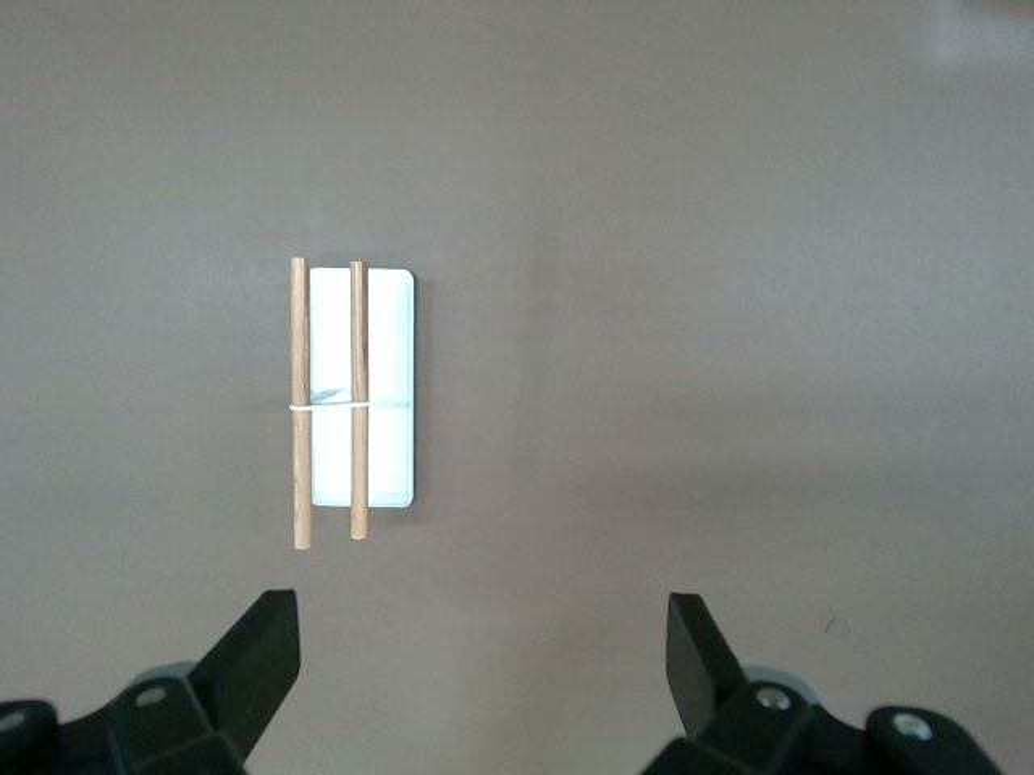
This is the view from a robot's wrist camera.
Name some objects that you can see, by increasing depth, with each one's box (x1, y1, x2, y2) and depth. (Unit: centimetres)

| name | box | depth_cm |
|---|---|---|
| wooden stick | [291, 257, 312, 551] | 49.6 |
| wooden stick | [351, 262, 370, 539] | 51.7 |

